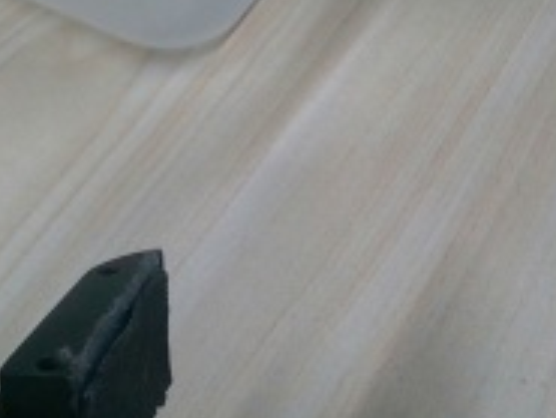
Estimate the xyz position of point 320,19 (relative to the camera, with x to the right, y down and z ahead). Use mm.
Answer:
(13, -55, 195)

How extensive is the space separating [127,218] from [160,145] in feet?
0.073

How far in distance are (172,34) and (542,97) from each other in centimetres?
10.3

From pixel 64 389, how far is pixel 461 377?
9.6cm

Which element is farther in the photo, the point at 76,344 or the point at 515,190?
the point at 515,190

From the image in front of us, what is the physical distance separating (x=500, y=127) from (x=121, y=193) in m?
0.100

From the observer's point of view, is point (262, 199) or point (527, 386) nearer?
point (527, 386)

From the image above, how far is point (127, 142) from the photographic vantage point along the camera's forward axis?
16.7 centimetres

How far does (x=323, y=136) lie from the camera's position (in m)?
0.171

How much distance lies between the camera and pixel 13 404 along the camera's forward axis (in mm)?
66

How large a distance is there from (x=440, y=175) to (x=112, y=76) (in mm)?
90

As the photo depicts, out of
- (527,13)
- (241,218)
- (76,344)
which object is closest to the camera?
(76,344)

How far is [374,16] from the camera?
7.75 inches

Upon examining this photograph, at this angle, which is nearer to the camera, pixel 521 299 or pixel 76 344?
pixel 76 344

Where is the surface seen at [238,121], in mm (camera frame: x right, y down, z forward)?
(-10, -22, 172)

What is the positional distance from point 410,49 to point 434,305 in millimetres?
81

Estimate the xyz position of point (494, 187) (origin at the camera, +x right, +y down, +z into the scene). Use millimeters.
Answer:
(55, -5, 164)

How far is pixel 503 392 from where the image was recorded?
0.135 m

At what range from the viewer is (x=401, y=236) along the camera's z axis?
15.5 cm

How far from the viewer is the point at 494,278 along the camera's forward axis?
150 mm

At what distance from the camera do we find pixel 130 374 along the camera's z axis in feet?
0.263

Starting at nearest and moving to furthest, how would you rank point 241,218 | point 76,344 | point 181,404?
point 76,344 → point 181,404 → point 241,218

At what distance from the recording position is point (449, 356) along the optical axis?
0.139m
